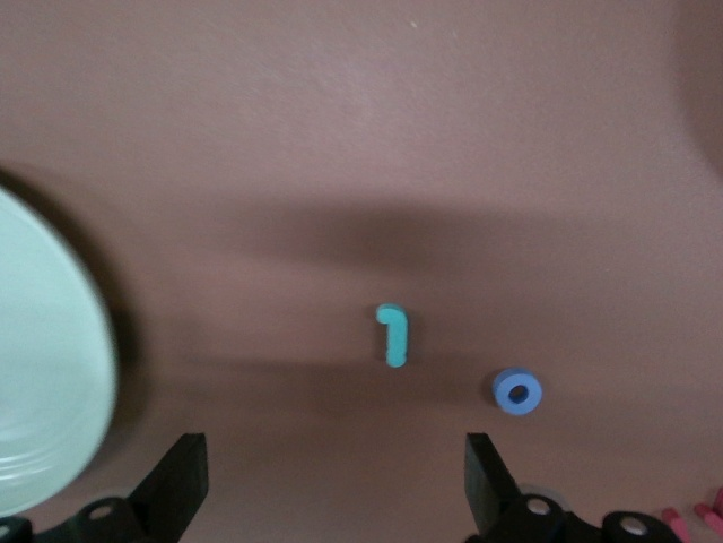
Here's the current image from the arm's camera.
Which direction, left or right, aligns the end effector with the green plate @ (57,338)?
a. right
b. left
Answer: b
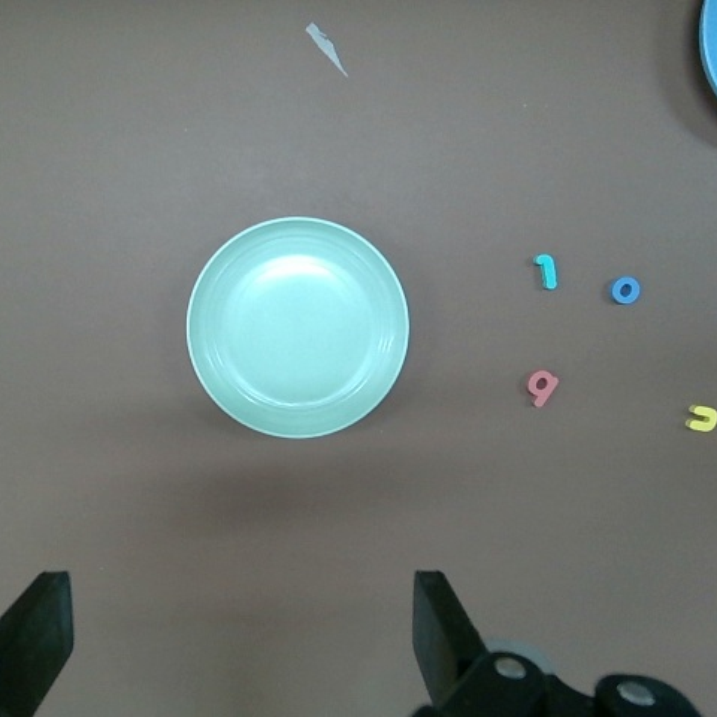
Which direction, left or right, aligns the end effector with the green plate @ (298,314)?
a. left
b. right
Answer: b
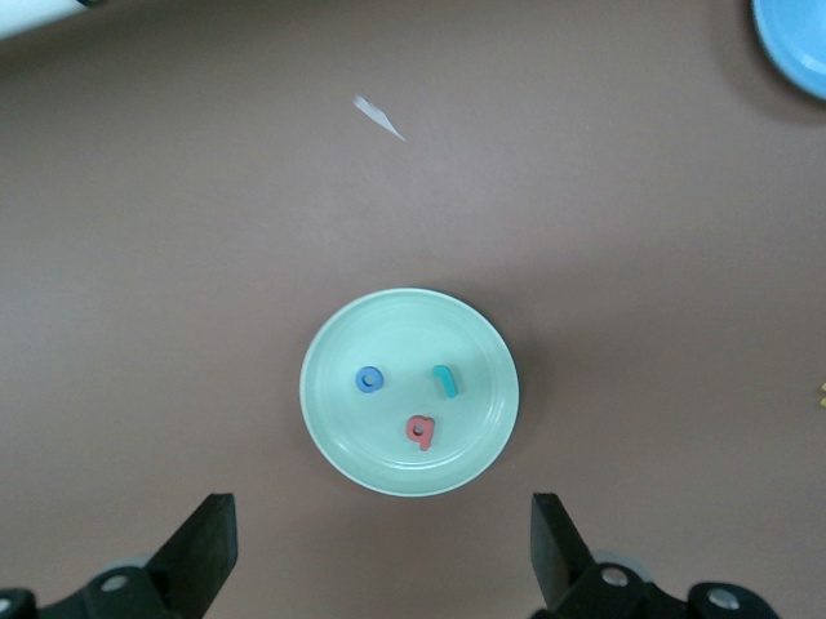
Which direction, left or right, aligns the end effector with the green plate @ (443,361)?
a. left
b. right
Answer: b
